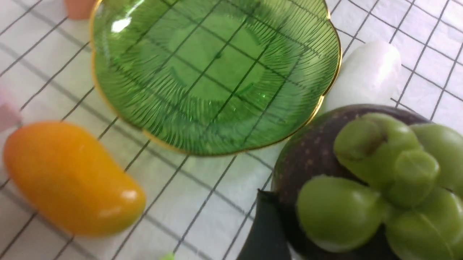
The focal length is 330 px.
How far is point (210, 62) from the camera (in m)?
0.382
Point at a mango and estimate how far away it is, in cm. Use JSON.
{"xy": [68, 177], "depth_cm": 26.1}
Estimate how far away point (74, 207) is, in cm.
25.6
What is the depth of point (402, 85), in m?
0.394
